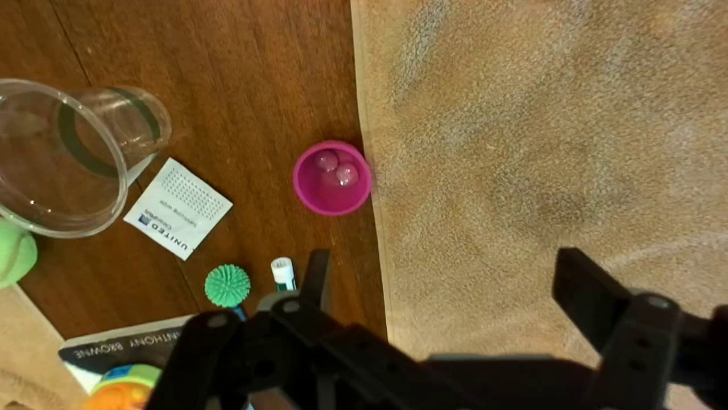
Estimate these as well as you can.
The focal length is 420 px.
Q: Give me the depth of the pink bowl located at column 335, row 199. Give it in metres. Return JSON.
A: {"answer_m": 0.351}
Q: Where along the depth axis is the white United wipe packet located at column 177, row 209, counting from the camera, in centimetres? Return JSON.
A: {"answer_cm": 36.9}
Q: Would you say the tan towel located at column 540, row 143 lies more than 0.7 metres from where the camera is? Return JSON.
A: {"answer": false}
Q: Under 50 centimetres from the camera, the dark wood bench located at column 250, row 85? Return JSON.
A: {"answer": true}
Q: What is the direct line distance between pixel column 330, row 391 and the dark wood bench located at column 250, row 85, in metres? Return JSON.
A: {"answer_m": 0.277}
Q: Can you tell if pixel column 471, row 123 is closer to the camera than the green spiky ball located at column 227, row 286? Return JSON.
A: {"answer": true}
